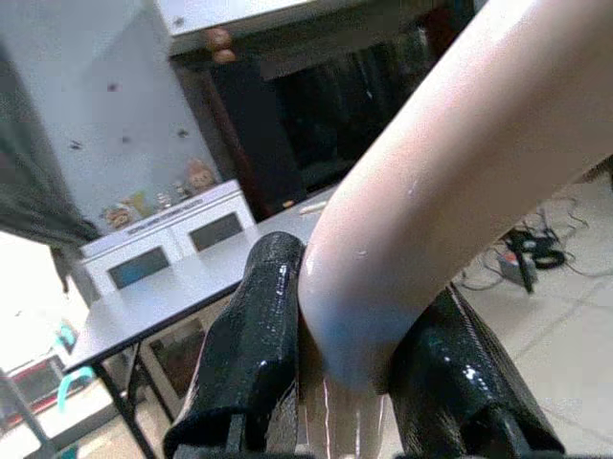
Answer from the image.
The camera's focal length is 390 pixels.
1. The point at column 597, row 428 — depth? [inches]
Approximately 36.6 inches.
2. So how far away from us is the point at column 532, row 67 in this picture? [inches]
Approximately 2.6 inches.
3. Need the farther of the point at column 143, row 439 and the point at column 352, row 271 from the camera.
The point at column 143, row 439.
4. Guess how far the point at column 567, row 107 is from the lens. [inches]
Approximately 2.7 inches.
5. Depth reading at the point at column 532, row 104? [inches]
Approximately 2.7 inches.
